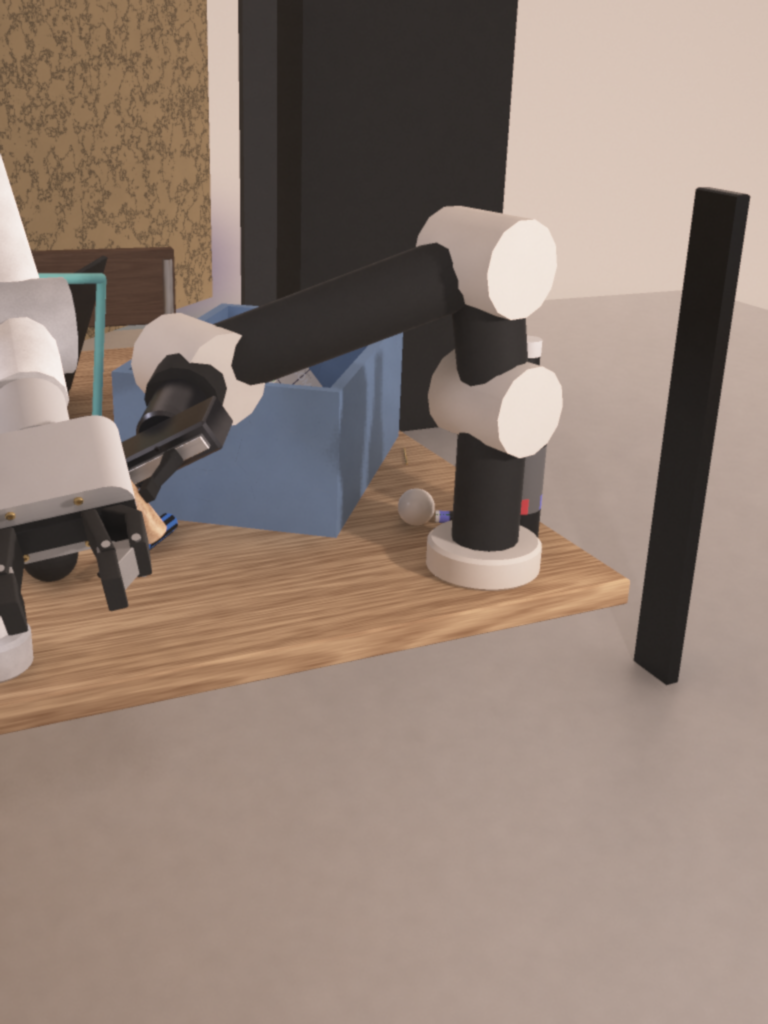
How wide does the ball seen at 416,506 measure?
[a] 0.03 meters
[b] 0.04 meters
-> b
